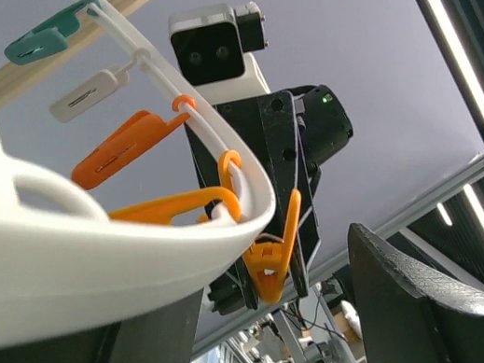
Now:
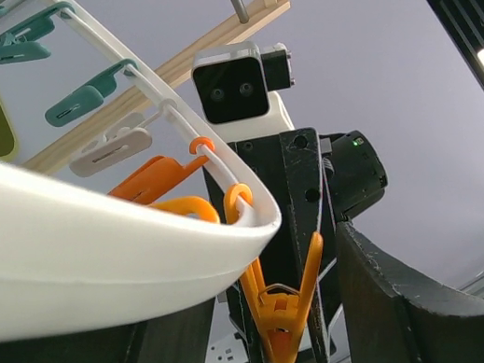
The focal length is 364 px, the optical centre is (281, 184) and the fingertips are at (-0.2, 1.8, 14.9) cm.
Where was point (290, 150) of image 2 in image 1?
[267, 113]
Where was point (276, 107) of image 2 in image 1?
[251, 68]
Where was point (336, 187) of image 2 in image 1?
[308, 142]
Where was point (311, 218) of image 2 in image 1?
[289, 176]
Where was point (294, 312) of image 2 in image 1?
[278, 256]
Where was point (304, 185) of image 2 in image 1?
[281, 145]
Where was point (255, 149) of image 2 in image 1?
[234, 110]
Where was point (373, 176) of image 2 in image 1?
[341, 131]
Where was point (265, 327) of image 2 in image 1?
[254, 269]
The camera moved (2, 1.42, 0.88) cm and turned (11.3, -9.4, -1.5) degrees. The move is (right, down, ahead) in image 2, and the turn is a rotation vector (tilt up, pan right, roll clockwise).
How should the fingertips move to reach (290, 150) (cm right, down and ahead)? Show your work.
Same point in image 1: (267, 113)
Lens distortion: small
Corrected for the turn = (267, 113) rotated by (-11.3, 9.4, 1.5) degrees = (328, 186)
Disparity in x = 328 − 290 = 38 px
Pixels from centre = 328 − 281 = 47 px
Depth = (focal length × move right − pixels from centre × move ahead) ÷ disparity = (364 × 2 − 47 × 0.88) ÷ 38 = (728 − 41.36) ÷ 38 = 686.64 ÷ 38 = 18.1 cm
Right of the camera = (x − centre x) × depth ÷ focal length = (290 − 281) × 18.1 ÷ 364 = 0.4 cm
Down from the camera = (y − centre y) × depth ÷ focal length = (150 − 184) × 18.1 ÷ 364 = -1.7 cm
From the fingertips = (right, down, depth) − fingertips = (0.4, -1.7, 18.1) − (-0.2, 1.8, 14.9) = (0.6, -3.5, 3.2) cm
Between the fingers? no
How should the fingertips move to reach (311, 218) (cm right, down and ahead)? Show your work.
Same point in image 1: (289, 176)
Lens distortion: small
Corrected for the turn = (289, 176) rotated by (-11.3, 9.4, 1.5) degrees = (350, 250)
Disparity in x = 350 − 311 = 39 px
Pixels from centre = 350 − 281 = 69 px
Depth = (focal length × move right − pixels from centre × move ahead) ÷ disparity = (364 × 2 − 69 × 0.88) ÷ 39 = (728 − 60.72) ÷ 39 = 667.28 ÷ 39 = 17.1 cm
Right of the camera = (x − centre x) × depth ÷ focal length = (311 − 281) × 17.1 ÷ 364 = 1.4 cm
Down from the camera = (y − centre y) × depth ÷ focal length = (218 − 184) × 17.1 ÷ 364 = 1.6 cm
From the fingertips = (right, down, depth) − fingertips = (1.4, 1.6, 17.1) − (-0.2, 1.8, 14.9) = (1.6, -0.2, 2.2) cm
Between the fingers? maybe
